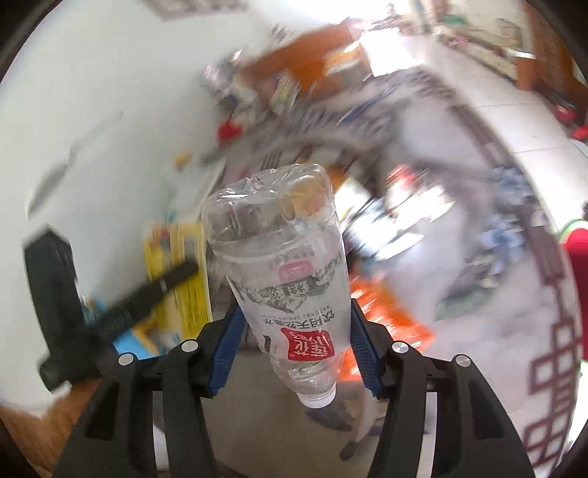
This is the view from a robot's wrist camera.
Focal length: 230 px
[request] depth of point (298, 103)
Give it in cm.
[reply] 62.6 centimetres
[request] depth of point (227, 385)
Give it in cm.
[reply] 26.1 centimetres
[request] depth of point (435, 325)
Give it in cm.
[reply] 17.7 centimetres
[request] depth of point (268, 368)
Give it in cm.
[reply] 24.6 centimetres
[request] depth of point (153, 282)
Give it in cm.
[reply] 15.7 centimetres
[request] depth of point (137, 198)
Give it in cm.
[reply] 60.7 centimetres
